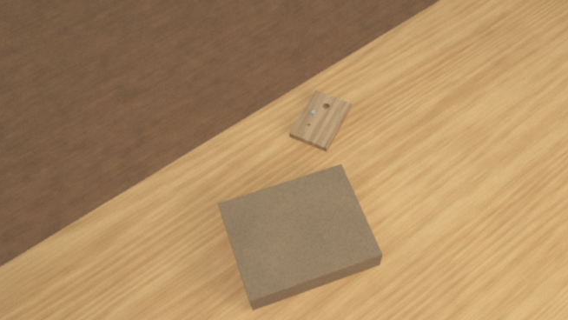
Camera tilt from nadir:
33°
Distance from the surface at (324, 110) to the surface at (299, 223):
19.5 cm
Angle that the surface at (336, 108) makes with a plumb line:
90°
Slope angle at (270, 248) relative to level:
0°
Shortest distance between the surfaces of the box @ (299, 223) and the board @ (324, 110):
4.5 cm
